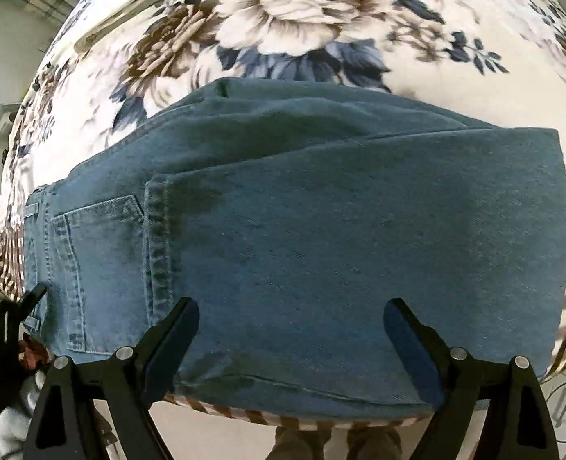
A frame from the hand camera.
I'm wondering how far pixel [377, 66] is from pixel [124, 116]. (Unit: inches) 9.6 inches.
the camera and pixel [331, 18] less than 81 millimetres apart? No.
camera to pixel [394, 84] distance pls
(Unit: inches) 5.8 inches.
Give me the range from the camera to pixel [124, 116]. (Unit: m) 0.206 metres.
